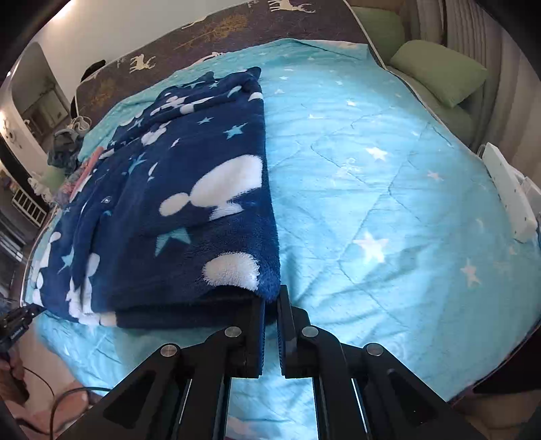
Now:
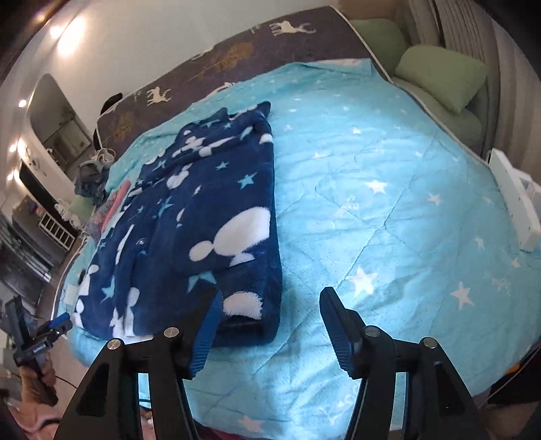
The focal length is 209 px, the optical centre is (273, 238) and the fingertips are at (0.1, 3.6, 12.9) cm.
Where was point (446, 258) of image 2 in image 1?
[452, 234]
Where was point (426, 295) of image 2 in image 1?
[439, 269]
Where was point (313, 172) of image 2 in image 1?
[308, 131]
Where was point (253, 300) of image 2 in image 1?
[245, 264]
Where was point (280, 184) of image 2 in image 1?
[272, 139]
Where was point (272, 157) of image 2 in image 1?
[262, 113]
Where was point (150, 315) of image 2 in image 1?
[111, 286]
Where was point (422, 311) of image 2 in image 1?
[435, 285]
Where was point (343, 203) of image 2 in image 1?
[343, 164]
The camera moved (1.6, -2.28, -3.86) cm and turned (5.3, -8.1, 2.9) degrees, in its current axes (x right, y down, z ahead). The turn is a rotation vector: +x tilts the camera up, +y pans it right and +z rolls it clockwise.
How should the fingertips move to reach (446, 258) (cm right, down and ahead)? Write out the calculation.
In image 1: (452, 234)
Lens distortion: too large to triangulate
Estimated depth ≈ 16.6 cm
Right of the camera ≈ 18.5 cm
Down from the camera ≈ 2.1 cm
From the fingertips = (right, down, depth) − fingertips = (18.5, 2.1, 16.6) − (0.1, 3.6, 12.9) = (18.4, -1.5, 3.7) cm
Between the fingers? no
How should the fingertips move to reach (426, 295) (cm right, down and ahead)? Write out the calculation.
In image 1: (439, 269)
Lens distortion: too large to triangulate
Estimated depth ≈ 14.7 cm
Right of the camera ≈ 14.0 cm
Down from the camera ≈ 5.2 cm
From the fingertips = (right, down, depth) − fingertips = (14.0, 5.2, 14.7) − (0.1, 3.6, 12.9) = (13.9, 1.6, 1.8) cm
Between the fingers? no
